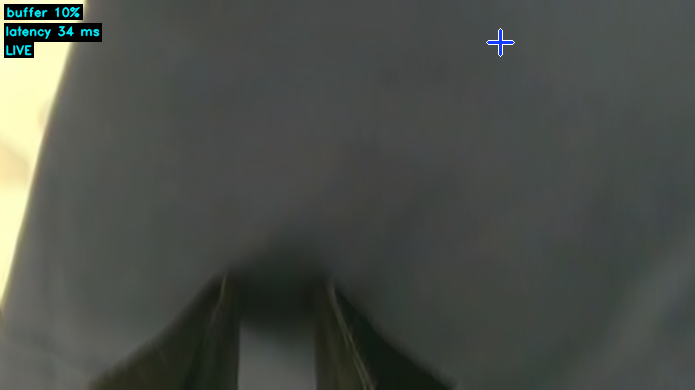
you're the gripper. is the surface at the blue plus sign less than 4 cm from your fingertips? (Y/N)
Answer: N
